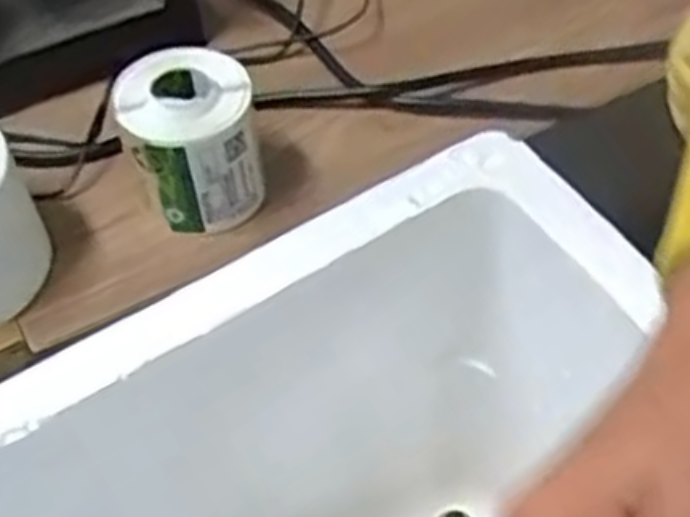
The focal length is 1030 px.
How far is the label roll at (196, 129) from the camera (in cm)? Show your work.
Edge pixels: (186, 47), (186, 234)
Actual size ≈ 8.6 cm
Size in pixels = 234 - 47 = 187 px
Distance from the camera = focal length × actual size / size in pixels = 1030 × 8.6 / 187 = 47.4 cm
